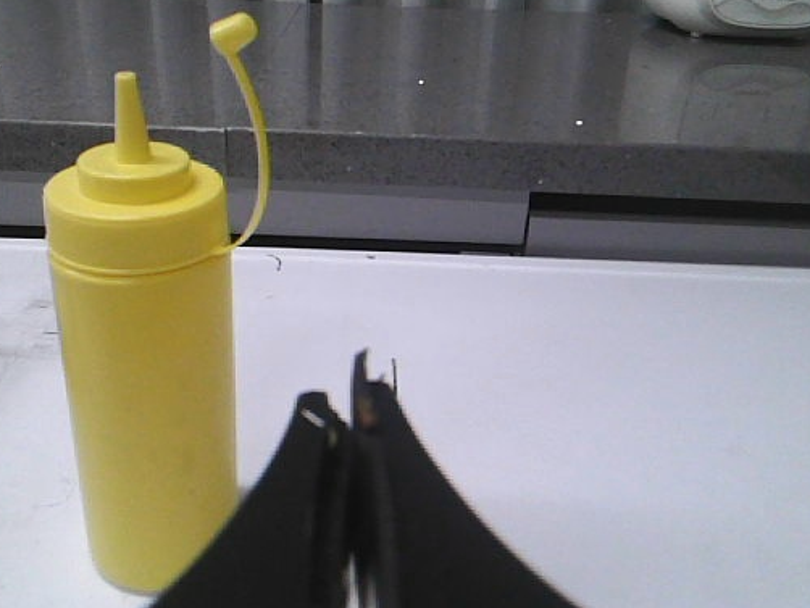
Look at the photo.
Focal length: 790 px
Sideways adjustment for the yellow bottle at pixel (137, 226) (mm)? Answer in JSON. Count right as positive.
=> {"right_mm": -65}
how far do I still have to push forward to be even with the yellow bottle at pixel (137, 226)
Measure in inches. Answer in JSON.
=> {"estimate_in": 5.4}
